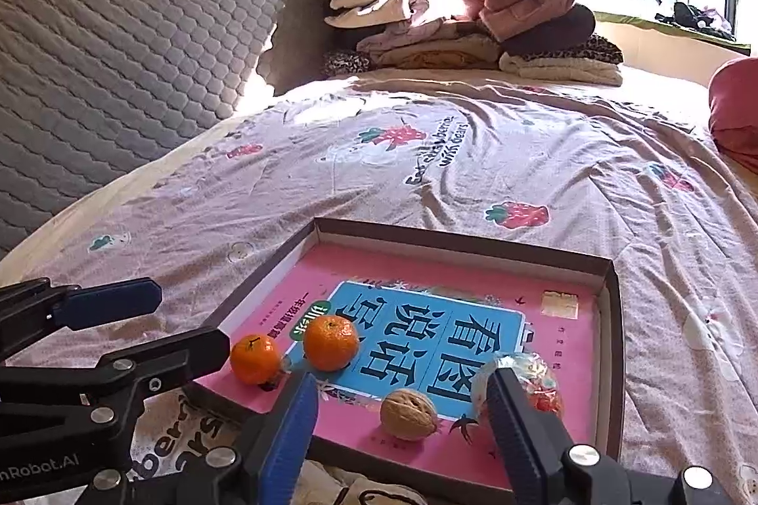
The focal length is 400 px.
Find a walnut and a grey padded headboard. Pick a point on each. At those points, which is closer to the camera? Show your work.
Walnut: at (407, 412), depth ≈ 22.5 cm
Grey padded headboard: at (159, 14), depth ≈ 67.5 cm
Depths: 22.5 < 67.5
Closer to the camera: walnut
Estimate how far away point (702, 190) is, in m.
0.461
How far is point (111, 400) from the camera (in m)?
0.093
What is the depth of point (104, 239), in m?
0.455
